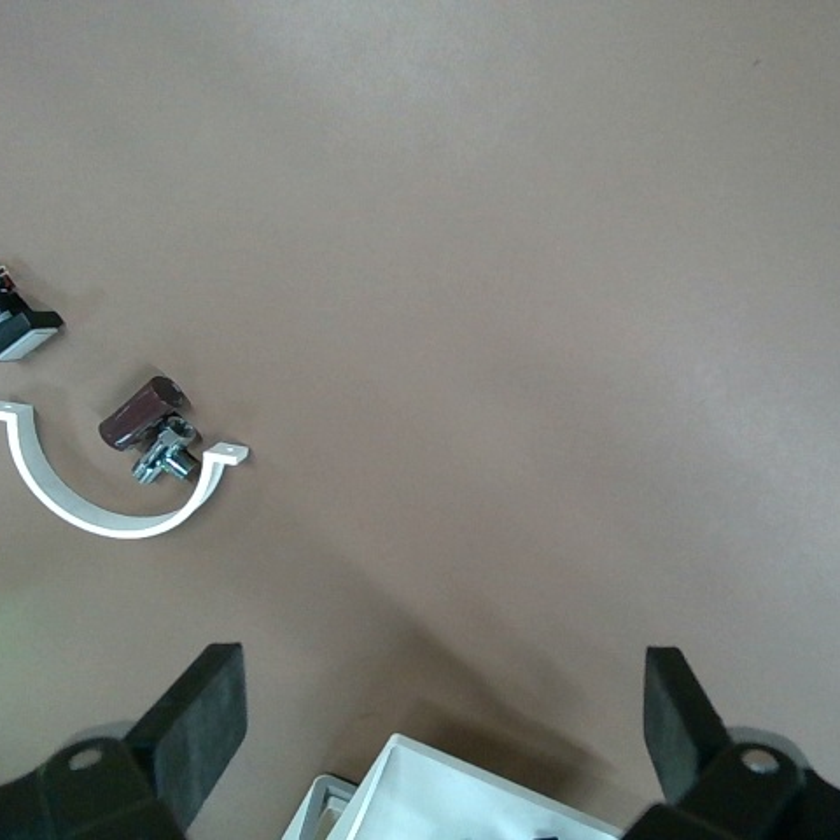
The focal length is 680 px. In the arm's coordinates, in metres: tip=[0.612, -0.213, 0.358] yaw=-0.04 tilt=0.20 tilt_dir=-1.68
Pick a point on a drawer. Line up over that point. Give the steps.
Drawer: pixel (445, 786)
Going straight down, the gripper lands at: (479, 371)
Error right in the image ≈ -0.029 m
Error up in the image ≈ -0.297 m
Image right, in the arm's axes = (cos(yaw), sin(yaw)) = (cos(-0.04), sin(-0.04)) = (0.999, -0.040)
Image up, in the arm's axes = (-sin(yaw), cos(yaw)) = (0.040, 0.999)
Move = error right × image right + error up × image up = -0.029 × (0.999, -0.040) + (-0.297) × (0.040, 0.999) = (-0.041, -0.296) m
Goal = tip + move = (0.612, -0.213) + (-0.041, -0.296) = (0.571, -0.509) m
Length of the move = √((-0.041)² + (-0.296)²) = 0.299 m
Lined up already (within 0.02 m)? 0.299 ≥ 0.02, so no
